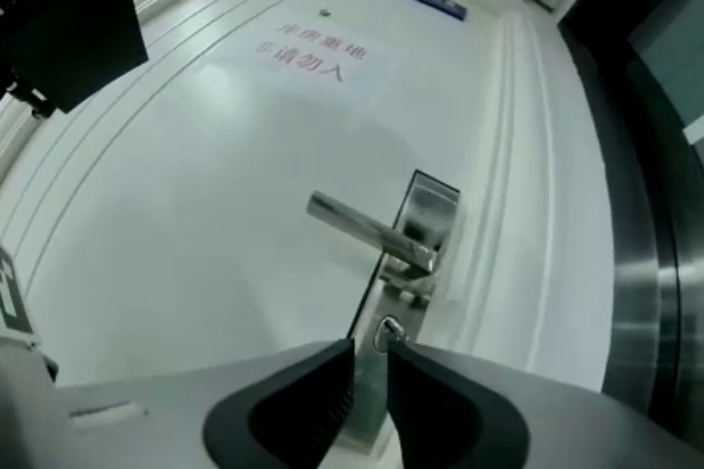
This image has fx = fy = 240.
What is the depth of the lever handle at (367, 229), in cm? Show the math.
Actual size: about 12.0 cm
Edges: (310, 201), (435, 263)
Size in pixels = sqrt((435 - 310)^2 + (263 - 201)^2) = 140 px
Distance from the camera = focal length * actual size / size in pixels = 240 * 12.0 / 140 = 20.6 cm
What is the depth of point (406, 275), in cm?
25.1
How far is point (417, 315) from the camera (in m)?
0.24
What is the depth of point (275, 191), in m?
0.27
